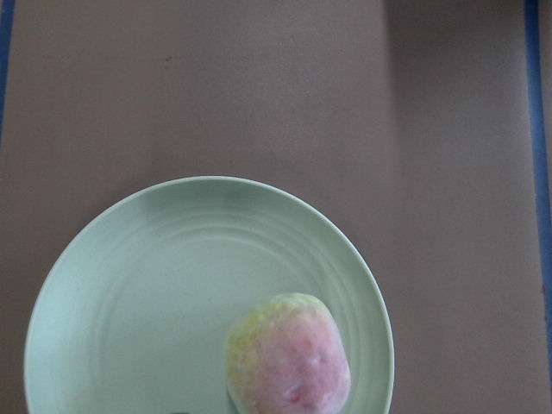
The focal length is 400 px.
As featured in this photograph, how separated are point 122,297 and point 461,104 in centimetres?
28.1

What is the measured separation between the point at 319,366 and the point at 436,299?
11.8 centimetres

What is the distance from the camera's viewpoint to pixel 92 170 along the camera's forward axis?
29.0 centimetres

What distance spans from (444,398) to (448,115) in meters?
0.20

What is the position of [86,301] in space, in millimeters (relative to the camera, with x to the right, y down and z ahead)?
(-128, 64, 268)

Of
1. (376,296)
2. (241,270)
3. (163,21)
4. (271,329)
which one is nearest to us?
(271,329)

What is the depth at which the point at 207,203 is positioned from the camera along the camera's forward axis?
273mm

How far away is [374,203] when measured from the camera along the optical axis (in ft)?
0.94

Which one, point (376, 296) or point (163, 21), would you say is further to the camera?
point (163, 21)

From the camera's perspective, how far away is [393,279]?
0.28 metres

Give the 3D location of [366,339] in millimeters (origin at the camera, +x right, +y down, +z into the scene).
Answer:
(59, 87, 260)

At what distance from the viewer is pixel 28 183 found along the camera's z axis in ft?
0.95

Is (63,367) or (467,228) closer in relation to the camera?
(63,367)

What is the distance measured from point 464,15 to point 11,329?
0.40 metres

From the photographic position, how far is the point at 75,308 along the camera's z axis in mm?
266

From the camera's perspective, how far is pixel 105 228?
0.26 metres

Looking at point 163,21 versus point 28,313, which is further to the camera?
point 163,21

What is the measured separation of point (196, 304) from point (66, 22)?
0.23 metres

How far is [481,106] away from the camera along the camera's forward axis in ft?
0.97

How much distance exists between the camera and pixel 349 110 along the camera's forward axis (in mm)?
296

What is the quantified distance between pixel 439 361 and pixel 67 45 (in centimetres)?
35.5

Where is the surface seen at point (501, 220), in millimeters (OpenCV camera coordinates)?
(162, 11, 287)

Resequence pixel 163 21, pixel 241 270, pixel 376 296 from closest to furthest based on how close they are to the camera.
pixel 376 296 → pixel 241 270 → pixel 163 21
